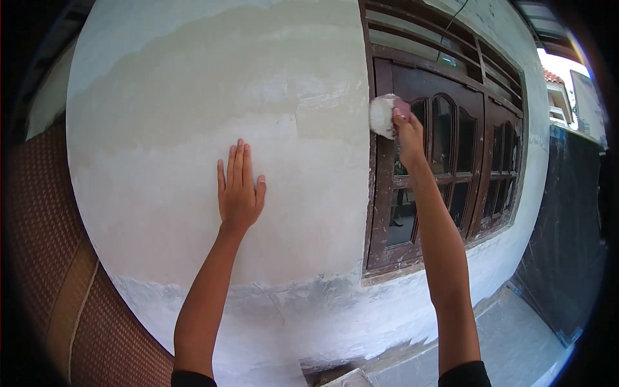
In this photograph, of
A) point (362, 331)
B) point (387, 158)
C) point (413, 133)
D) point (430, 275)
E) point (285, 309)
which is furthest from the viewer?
point (362, 331)

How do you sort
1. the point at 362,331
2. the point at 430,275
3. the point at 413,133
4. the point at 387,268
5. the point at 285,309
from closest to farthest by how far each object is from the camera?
the point at 430,275
the point at 413,133
the point at 285,309
the point at 387,268
the point at 362,331

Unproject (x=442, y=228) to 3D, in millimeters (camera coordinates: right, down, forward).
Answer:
(220, 49, 271)

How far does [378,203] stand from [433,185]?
0.200m

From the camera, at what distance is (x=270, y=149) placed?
0.379 metres

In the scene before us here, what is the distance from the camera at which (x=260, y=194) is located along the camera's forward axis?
38.3 centimetres

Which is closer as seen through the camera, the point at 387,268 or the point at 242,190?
the point at 242,190

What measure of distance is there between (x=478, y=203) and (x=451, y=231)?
0.584m

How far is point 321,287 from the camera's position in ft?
1.714

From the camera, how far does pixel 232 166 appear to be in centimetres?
36.2

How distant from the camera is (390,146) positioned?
0.460 metres

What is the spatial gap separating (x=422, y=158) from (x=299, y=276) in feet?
1.336

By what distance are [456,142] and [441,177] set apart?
0.425 ft

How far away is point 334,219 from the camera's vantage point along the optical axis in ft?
1.504

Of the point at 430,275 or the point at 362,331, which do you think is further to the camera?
the point at 362,331

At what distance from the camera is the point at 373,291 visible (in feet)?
1.864

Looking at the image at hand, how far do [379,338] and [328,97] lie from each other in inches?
39.15

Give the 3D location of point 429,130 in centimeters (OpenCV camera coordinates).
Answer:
(34.2, -19.3, 46.1)

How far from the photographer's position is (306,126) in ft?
1.233

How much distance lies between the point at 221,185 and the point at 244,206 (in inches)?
2.60

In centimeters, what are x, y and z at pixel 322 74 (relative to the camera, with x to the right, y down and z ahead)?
(2.6, -25.0, 34.1)

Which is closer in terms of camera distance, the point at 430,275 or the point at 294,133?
the point at 430,275

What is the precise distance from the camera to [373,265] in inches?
22.49
